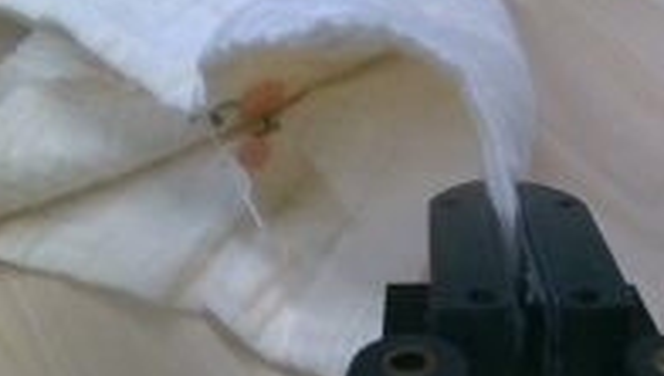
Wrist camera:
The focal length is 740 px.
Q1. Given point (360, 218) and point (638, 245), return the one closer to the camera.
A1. Point (638, 245)

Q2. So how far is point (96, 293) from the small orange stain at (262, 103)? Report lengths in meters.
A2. Approx. 0.069 m

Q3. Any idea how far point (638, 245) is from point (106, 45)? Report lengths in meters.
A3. Approx. 0.145 m

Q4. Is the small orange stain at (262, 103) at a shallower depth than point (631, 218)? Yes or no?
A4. No

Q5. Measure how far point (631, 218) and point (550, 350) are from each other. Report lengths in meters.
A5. Approx. 0.112 m

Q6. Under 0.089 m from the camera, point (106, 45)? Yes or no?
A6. No

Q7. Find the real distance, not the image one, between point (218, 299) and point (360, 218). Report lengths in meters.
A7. Approx. 0.042 m

